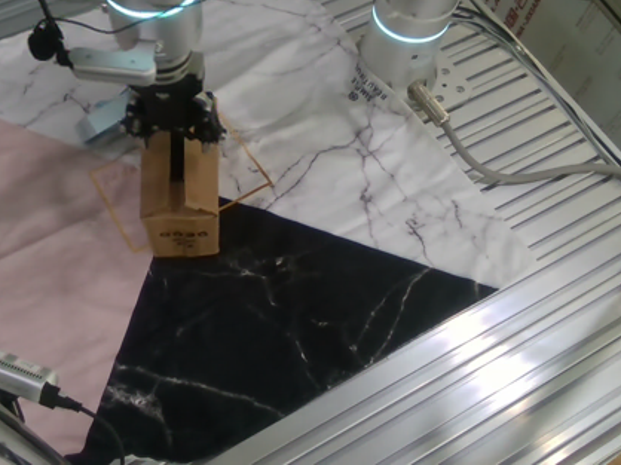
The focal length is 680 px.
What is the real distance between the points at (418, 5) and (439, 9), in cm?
3.5
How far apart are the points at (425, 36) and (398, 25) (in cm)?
4.8
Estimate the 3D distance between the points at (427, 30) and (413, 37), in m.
0.023
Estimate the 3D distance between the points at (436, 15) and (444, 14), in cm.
1.8
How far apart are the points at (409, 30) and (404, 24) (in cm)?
1.3
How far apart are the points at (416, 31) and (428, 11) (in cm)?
4.6
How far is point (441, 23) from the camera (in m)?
1.063
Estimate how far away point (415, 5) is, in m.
1.018
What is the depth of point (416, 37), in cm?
107.6
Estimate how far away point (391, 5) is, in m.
1.046
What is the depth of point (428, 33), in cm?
107.1
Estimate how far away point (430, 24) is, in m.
1.052
